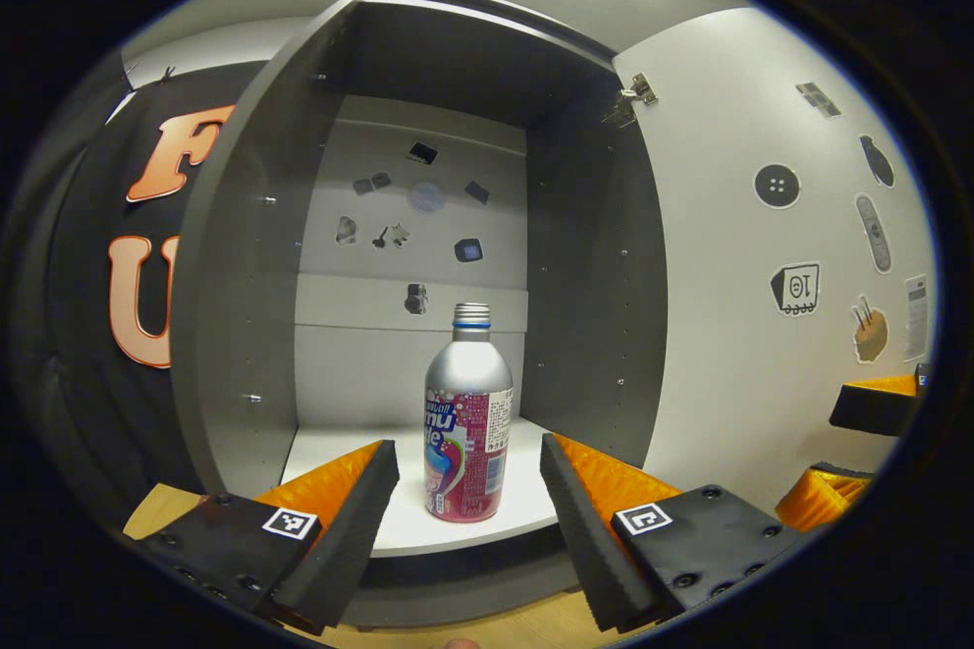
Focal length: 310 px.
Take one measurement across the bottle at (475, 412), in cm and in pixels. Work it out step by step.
Physical span ≈ 5.7 cm
Opposite edges: (424, 411), (511, 414)
Span in the image = √((511 − 424)² + (414 − 411)²) = 87 px
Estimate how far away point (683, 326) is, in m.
0.226
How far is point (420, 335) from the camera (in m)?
0.424
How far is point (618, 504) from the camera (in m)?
0.074
